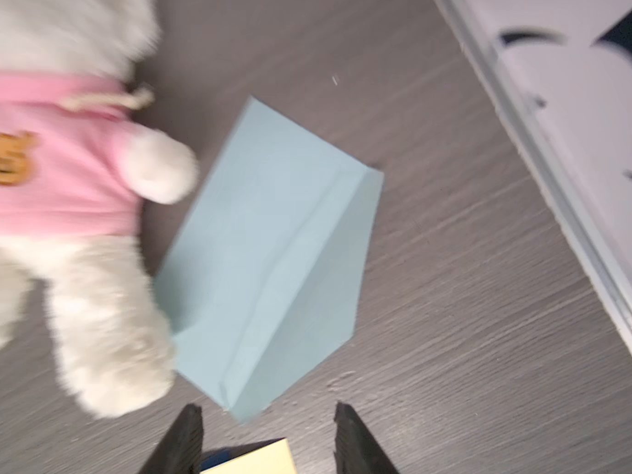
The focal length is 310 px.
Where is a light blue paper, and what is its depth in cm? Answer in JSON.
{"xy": [260, 276], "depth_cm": 24.8}
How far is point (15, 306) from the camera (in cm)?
20.0
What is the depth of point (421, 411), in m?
0.235
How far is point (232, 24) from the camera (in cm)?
25.3
